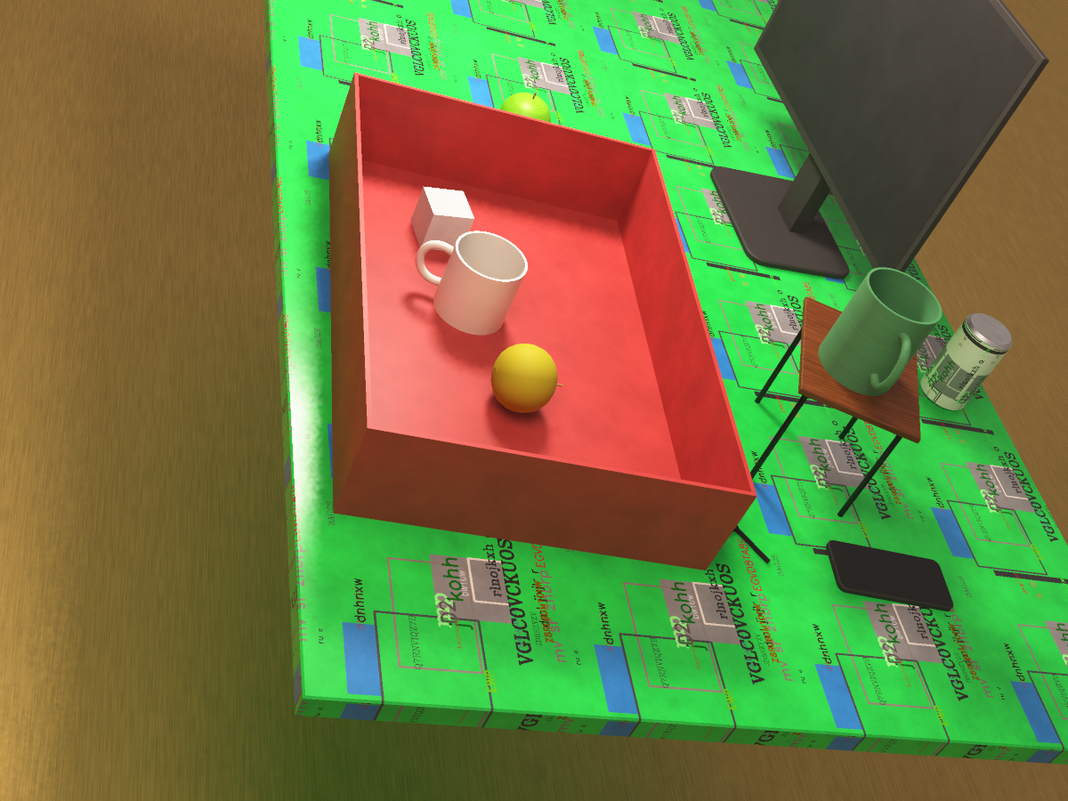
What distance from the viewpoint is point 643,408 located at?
1.629 metres

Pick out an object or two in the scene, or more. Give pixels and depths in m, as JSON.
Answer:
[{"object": "cube", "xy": [441, 215], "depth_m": 1.668}, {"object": "hex key", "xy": [751, 545], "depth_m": 1.528}]

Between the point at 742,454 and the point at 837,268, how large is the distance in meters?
0.645

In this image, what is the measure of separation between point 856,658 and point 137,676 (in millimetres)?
1025

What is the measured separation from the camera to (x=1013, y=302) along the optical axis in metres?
3.647

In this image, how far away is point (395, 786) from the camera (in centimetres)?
198.9

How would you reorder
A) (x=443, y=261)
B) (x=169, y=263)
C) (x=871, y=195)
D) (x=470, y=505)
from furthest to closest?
(x=169, y=263)
(x=871, y=195)
(x=443, y=261)
(x=470, y=505)

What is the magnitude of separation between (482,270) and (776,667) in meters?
0.571

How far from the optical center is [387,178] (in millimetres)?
1775

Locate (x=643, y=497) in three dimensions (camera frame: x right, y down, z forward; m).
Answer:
(0.107, 0.095, 1.386)

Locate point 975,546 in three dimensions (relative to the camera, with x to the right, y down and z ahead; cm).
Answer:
(52.4, 17.3, 167.5)

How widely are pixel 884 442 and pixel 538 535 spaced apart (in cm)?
56.1

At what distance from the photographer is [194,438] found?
2.316m

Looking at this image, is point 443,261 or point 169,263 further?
point 169,263

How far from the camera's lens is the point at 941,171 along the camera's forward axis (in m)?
1.706

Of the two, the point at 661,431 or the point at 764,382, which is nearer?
the point at 661,431

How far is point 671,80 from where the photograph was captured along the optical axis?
7.396 feet

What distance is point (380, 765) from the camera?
2.004m
